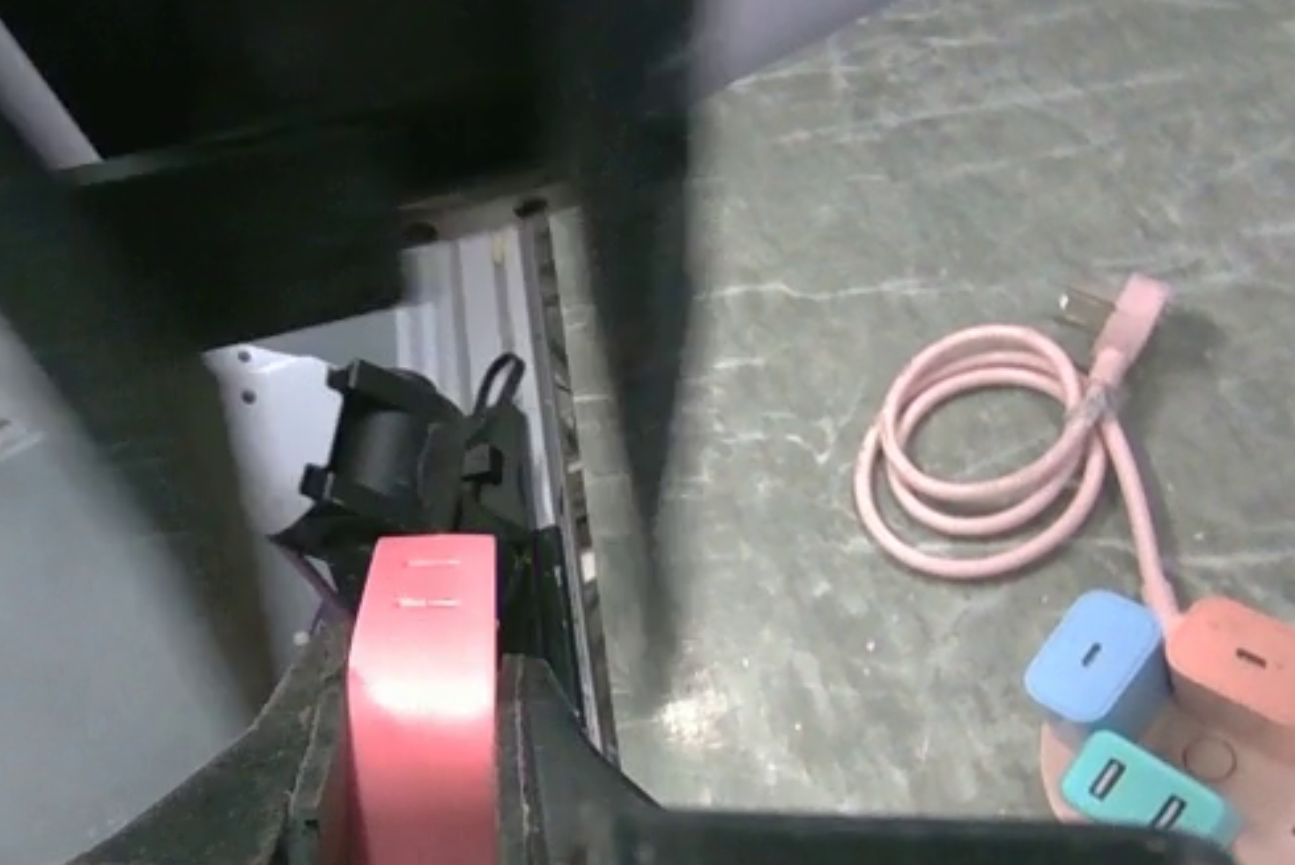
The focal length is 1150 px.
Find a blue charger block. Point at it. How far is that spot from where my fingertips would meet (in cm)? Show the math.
Where the fingertips would meet: at (446, 673), depth ≈ 14.9 cm
Blue charger block: at (1098, 678), depth ≈ 35.4 cm
Forward = object depth - fingertip depth = 35.4 - 14.9 = 20.5 cm
Right of the fingertips ≈ 19.4 cm
Down from the fingertips ≈ 2.8 cm
Straight-line distance = √(forward² + right² + down²) = √(20.5² + 19.4² + 2.8²) = 28.4 cm
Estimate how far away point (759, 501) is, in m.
0.529
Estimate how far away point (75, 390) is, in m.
0.153
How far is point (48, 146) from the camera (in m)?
0.136
